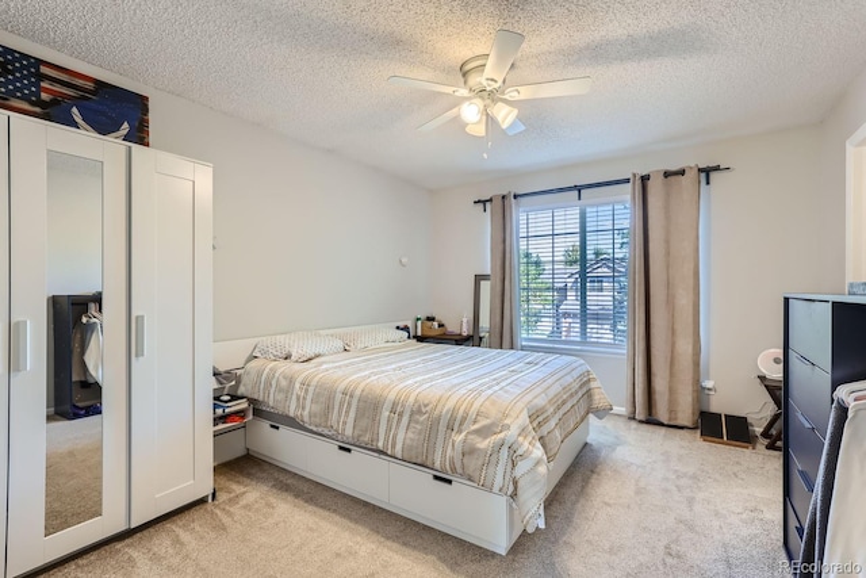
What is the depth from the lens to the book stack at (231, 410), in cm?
262.1
